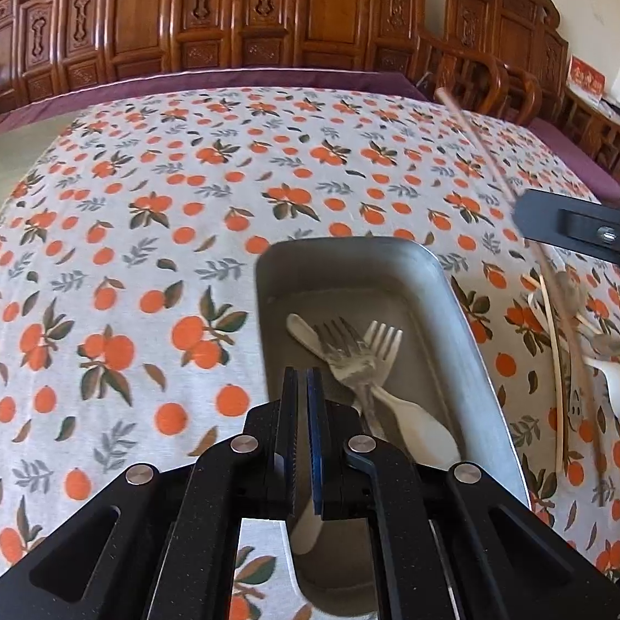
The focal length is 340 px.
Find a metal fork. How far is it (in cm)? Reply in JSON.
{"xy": [350, 360], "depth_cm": 20.8}
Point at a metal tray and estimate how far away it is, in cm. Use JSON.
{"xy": [390, 280], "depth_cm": 25.2}
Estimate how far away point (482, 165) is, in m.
0.43
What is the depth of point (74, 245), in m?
0.27
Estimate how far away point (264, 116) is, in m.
0.45
